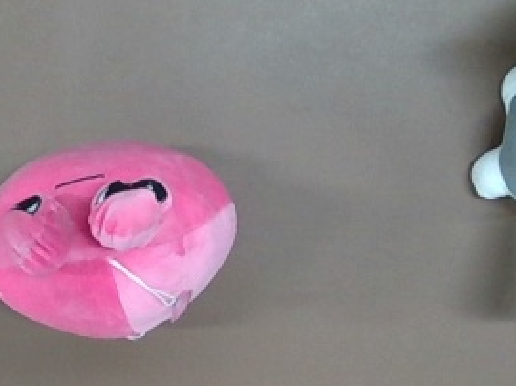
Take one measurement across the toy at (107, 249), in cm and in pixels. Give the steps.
Physical size ≈ 13.8 cm
Edges: (107, 144), (107, 337)
Apparent size = 337 − 144 = 193 px
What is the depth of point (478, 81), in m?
0.605
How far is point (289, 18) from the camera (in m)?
0.596
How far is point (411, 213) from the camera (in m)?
0.629
